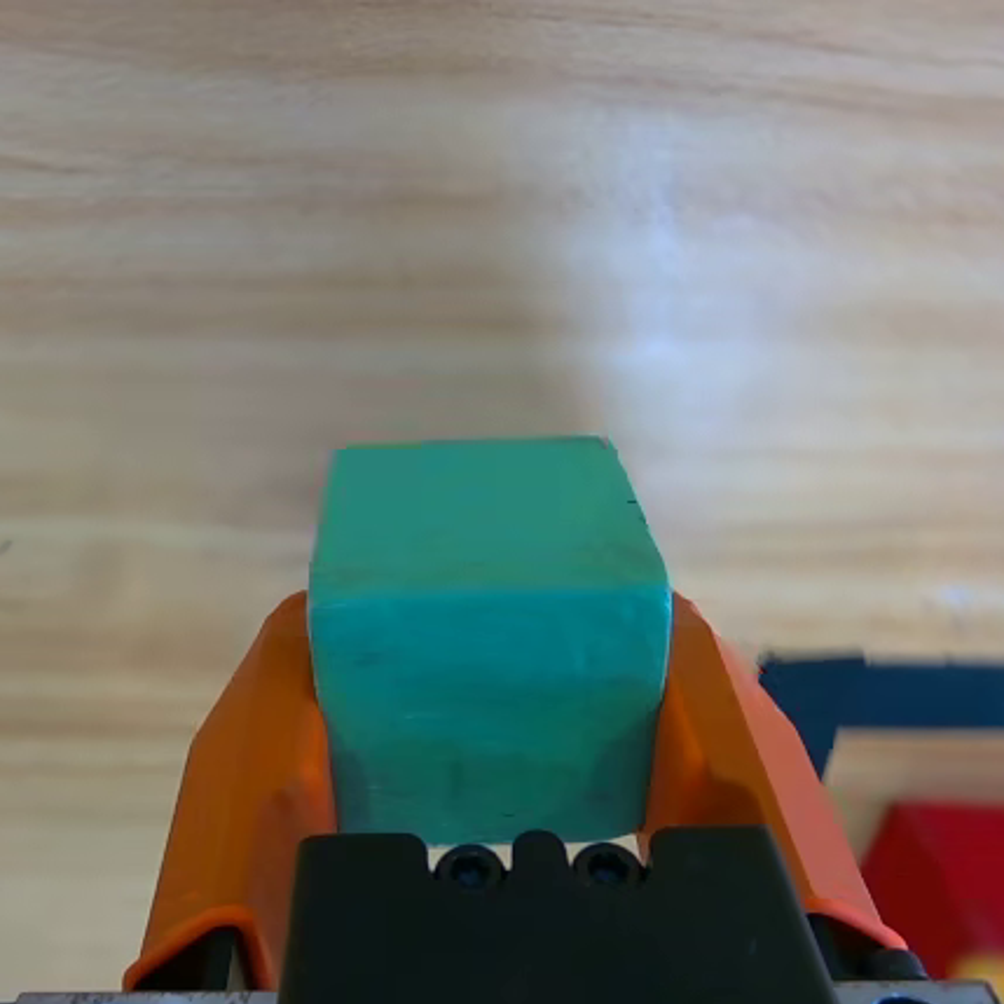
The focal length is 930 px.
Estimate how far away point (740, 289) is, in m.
0.15
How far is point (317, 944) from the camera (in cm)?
7.1
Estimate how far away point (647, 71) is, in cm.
13.2
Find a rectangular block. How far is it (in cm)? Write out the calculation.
Position in the image: (492, 595)
Edges: (312, 643), (668, 636)
Span in the image = sqrt((668 - 312)**2 + (643 - 636)**2) = 356 px
Physical span ~ 4.1 cm
Distance = focal length * physical span / span in the image = 930 * 4.1 / 356 = 10.7 cm
